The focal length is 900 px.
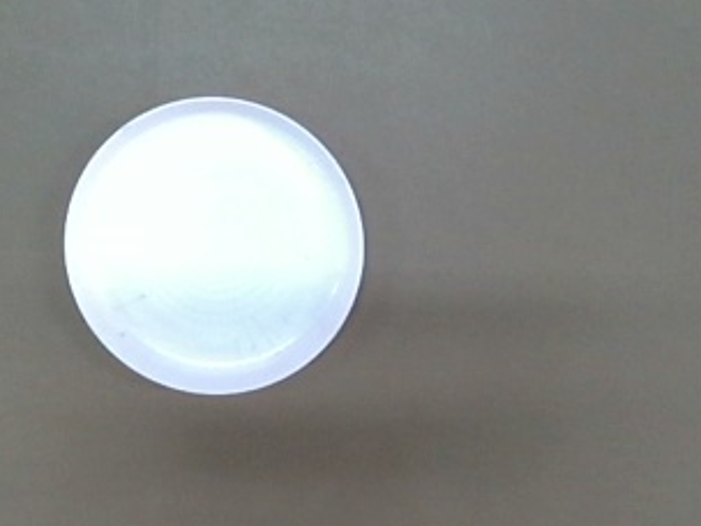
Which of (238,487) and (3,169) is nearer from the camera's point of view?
(3,169)

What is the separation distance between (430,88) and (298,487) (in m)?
0.272

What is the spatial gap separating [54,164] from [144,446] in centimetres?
19.2

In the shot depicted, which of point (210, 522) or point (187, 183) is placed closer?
point (187, 183)

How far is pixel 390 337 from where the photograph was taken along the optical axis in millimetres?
579

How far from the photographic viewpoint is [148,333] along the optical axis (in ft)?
1.848

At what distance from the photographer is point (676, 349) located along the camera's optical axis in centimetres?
59.2

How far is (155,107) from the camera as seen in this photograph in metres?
0.550

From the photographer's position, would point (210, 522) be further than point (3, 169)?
Yes

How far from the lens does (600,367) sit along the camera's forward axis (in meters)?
0.590

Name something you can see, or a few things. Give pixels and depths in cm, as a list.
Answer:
- pale pink plate [215, 243]: 55.8 cm

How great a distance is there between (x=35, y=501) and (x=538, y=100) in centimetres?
41.9

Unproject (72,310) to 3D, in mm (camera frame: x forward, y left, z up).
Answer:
(565, 180, -31)

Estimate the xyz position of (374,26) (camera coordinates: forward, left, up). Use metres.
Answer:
(0.552, -0.014, 0.144)

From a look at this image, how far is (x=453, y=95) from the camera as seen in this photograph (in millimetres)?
560

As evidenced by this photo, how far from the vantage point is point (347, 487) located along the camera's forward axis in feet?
1.943

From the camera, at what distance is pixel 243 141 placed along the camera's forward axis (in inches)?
21.58

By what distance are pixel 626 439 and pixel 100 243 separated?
36.6cm
